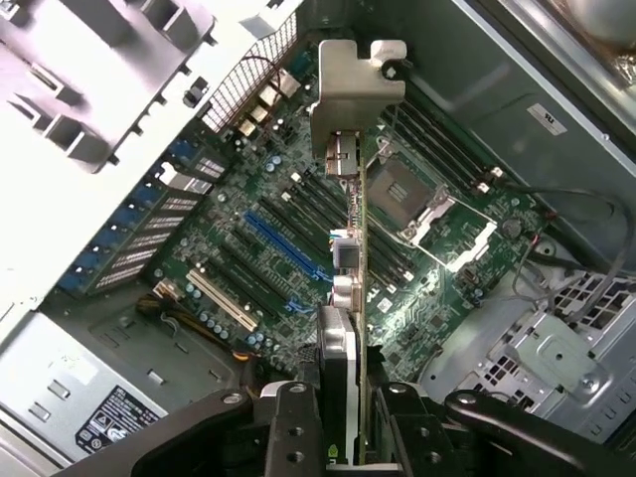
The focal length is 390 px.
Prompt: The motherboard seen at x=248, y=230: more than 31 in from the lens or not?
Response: No.

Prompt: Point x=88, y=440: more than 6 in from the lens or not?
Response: Yes.

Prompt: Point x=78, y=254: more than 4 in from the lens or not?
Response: Yes.

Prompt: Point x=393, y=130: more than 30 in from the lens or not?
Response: No.

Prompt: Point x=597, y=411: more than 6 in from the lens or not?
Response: Yes.

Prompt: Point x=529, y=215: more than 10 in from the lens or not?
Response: Yes.

